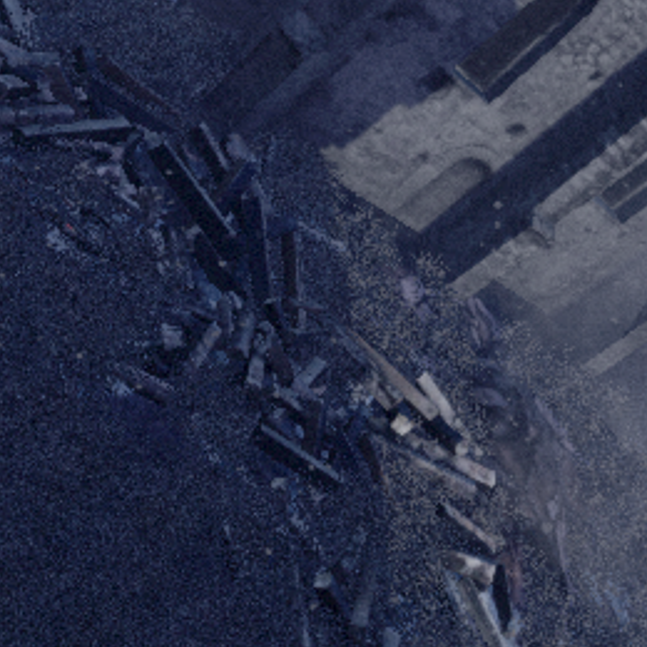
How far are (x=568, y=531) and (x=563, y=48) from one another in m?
7.43

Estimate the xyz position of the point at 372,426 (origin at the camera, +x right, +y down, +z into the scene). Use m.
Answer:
(0.67, 1.23, 10.50)

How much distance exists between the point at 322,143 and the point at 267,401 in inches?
213

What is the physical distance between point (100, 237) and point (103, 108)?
192 centimetres

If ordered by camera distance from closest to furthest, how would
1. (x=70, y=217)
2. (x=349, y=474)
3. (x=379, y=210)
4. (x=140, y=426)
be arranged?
(x=140, y=426)
(x=70, y=217)
(x=349, y=474)
(x=379, y=210)

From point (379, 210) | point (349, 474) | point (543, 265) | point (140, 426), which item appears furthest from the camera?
point (543, 265)

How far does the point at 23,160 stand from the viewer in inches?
338

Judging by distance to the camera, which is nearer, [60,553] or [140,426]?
[60,553]

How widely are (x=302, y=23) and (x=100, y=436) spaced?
19.0 ft

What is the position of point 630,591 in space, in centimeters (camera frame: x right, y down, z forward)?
(473, 397, 1257)

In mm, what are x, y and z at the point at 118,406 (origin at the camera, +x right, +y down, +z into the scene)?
(-1765, 658, 7640)

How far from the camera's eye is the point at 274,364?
9.46 m

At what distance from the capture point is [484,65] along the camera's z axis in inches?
486

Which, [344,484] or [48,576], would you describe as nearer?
[48,576]

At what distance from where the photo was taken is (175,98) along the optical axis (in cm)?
1135

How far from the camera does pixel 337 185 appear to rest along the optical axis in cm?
1318

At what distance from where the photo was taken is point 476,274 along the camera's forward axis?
13.7 meters

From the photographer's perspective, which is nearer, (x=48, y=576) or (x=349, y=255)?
(x=48, y=576)

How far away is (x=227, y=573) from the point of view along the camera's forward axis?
26.0 ft

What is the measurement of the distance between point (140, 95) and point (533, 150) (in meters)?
6.70

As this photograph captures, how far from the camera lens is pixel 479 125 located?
12.9 m

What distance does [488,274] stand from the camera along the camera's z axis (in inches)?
540

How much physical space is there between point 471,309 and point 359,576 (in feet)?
21.4
